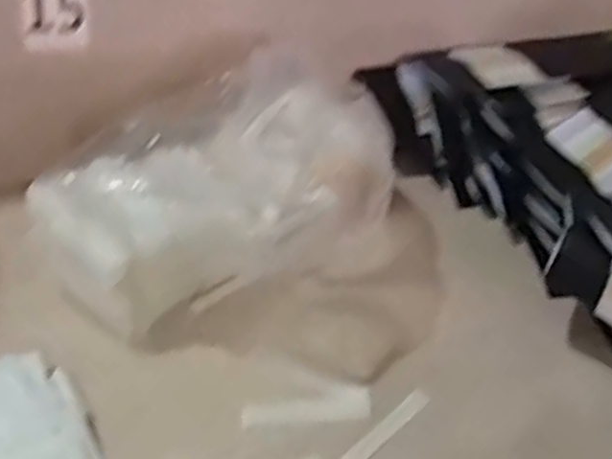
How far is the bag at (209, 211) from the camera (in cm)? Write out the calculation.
Opposite edges: (57, 278), (382, 112)
Actual size ~ 28.9 cm
Size in pixels = sqrt((382 - 57)**2 + (278 - 112)**2) = 365 px
Focal length ~ 710 px
Distance from the camera = focal length * actual size / size in pixels = 710 * 28.9 / 365 = 56.2 cm
